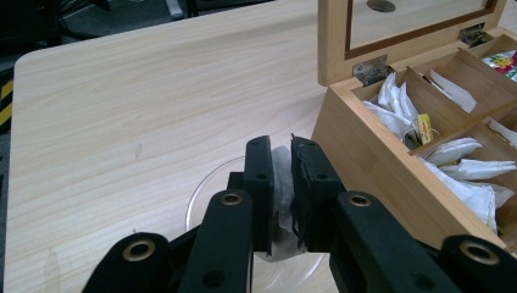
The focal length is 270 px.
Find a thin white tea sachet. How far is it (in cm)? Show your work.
Pixel: (459, 94)
Edge pixels: (430, 73), (474, 107)
Apparent size = sqrt((474 - 430)**2 + (107 - 73)**2) = 56 px
Actual size ~ 4.8 cm
Depth = focal length * actual size / apparent size = 270 * 4.8 / 56 = 23.1 cm
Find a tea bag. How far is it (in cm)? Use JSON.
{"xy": [451, 150], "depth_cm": 19.0}
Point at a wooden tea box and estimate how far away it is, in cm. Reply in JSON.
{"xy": [381, 169], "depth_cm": 19.5}
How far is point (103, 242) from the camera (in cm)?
21.0
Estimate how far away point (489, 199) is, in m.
0.172
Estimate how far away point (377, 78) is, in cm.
22.7
